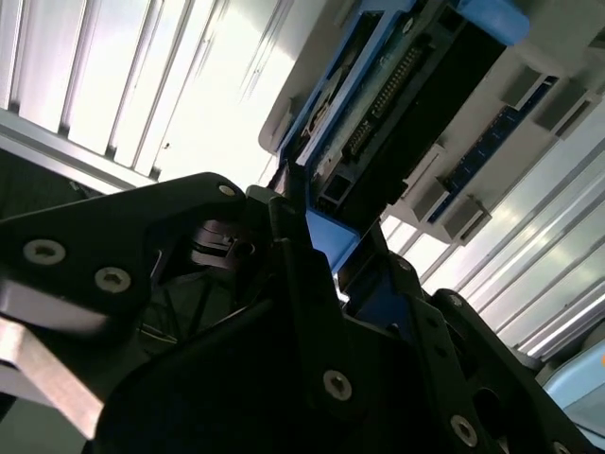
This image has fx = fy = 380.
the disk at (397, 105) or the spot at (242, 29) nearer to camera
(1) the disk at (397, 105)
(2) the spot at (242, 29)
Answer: (1)
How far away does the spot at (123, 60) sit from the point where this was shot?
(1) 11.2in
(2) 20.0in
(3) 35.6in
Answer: (1)
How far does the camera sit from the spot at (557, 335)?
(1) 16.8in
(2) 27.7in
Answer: (1)
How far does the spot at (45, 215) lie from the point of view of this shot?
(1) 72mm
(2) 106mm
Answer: (1)
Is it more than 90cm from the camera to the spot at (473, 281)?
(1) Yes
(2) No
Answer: (2)
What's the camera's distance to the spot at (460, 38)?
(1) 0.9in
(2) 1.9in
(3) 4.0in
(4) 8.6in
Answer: (3)
